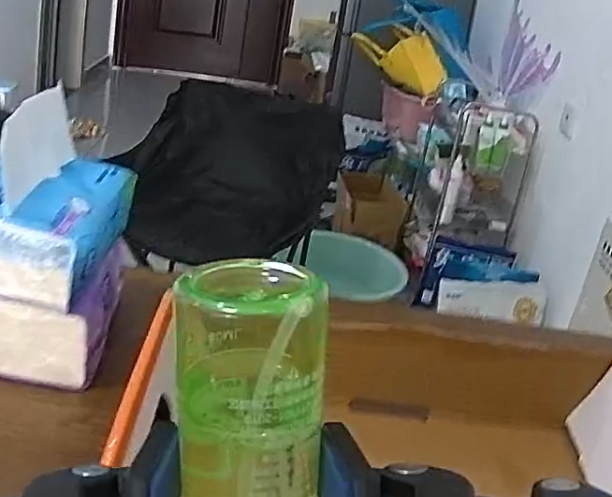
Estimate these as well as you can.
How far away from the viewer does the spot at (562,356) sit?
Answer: 0.47 m
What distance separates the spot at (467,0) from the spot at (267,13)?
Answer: 1.96 m
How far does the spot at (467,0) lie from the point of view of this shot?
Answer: 2.86 m
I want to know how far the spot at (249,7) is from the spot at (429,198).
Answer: 2.78 m
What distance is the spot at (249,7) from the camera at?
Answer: 4.49 m
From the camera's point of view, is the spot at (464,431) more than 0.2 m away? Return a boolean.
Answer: true
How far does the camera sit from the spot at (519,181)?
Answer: 2.05 m
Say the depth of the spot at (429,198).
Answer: 2.23 m
